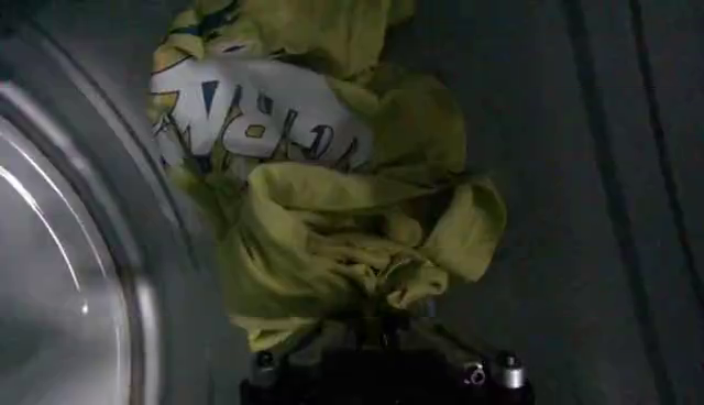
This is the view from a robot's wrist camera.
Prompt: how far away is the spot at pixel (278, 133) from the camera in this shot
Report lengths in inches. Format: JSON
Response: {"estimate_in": 6.8}

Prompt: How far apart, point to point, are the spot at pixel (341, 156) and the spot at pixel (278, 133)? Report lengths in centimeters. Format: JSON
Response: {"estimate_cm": 3.2}

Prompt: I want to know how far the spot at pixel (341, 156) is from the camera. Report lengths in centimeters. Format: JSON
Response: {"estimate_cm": 17.7}

